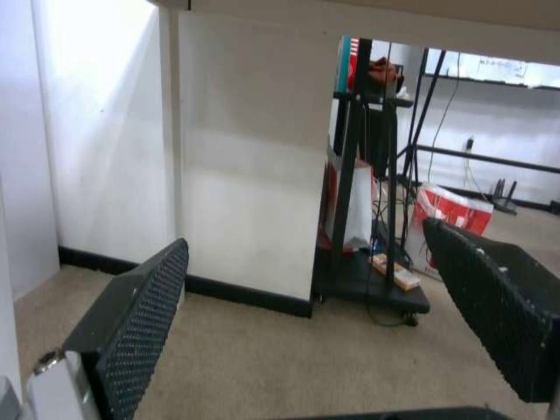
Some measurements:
[request] how far the spot at pixel (x=185, y=81) from the spot at pixel (x=472, y=167)
Answer in mm.
[reply] About 2829 millimeters.
[request] Tell me the distance from the viewpoint to the spot at pixel (x=244, y=206). Answer in mm.
[reply] About 896 millimeters.
[request] camera distance: the spot at pixel (x=389, y=368) less than the spot at pixel (x=528, y=143)? Answer yes or no.
[reply] Yes.
[request] What's the camera depth reading for the spot at pixel (x=185, y=81), in mm?
[reply] About 823 millimeters.
[request] Is the spot at pixel (x=472, y=167) nearer the camera than the spot at pixel (x=285, y=133), or is it the reverse?
[reply] The spot at pixel (x=285, y=133).
[request] Checking: how far is the spot at pixel (x=175, y=199) from my camera right now, in mm?
[reply] About 815 millimeters.
